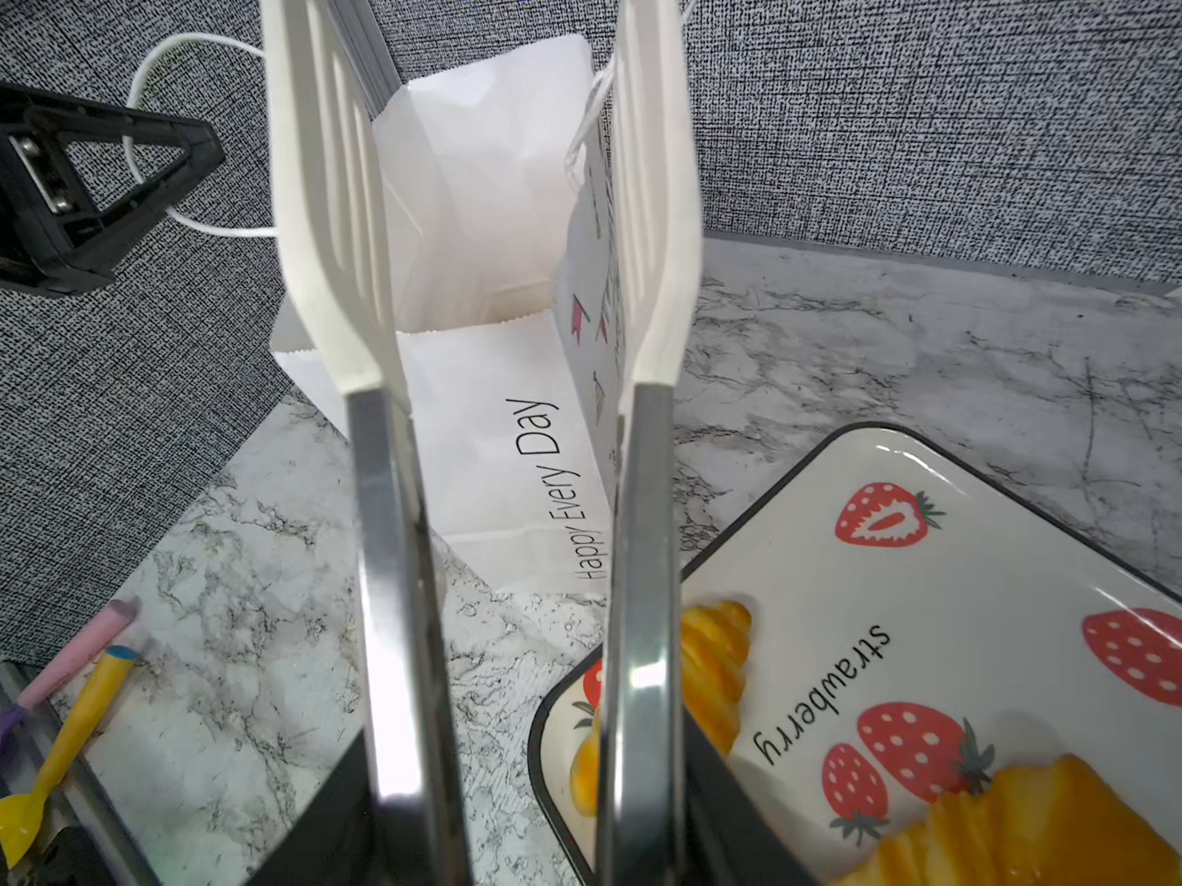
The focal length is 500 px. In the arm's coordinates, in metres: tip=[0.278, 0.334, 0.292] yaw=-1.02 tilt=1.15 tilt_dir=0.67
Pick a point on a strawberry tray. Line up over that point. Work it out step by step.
Strawberry tray: at (962, 644)
Spot straight below the gripper: (653, 801)
Gap right in the picture ≈ 0.198 m
Gap up in the picture ≈ 0.067 m
Picture right, in the arm's axes = (cos(yaw), sin(yaw)) = (cos(-1.02), sin(-1.02)) = (0.523, -0.852)
Picture up, in the arm's axes = (-sin(yaw), cos(yaw)) = (0.852, 0.523)
Move = gap right · picture right + gap up · picture up = 0.198 · (0.523, -0.852) + 0.067 · (0.852, 0.523) = (0.161, -0.134) m
New position = tip + move = (0.278, 0.334) + (0.161, -0.134) = (0.439, 0.200) m
Length of the move = √(0.161² + (-0.134)²) = 0.209 m
Lined up to begin with (within 0.02 m)? 0.209 ≥ 0.02, so no
